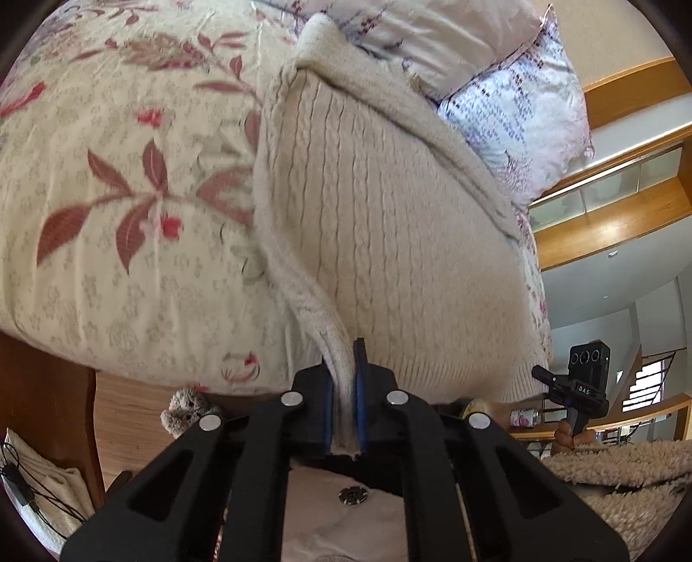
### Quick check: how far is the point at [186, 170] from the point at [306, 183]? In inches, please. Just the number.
2.9

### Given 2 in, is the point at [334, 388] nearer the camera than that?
nope

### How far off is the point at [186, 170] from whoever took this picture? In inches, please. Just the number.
4.5

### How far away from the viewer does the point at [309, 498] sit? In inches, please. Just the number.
4.3

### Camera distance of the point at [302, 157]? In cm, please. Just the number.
15.7

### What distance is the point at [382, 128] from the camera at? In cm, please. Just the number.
23.3

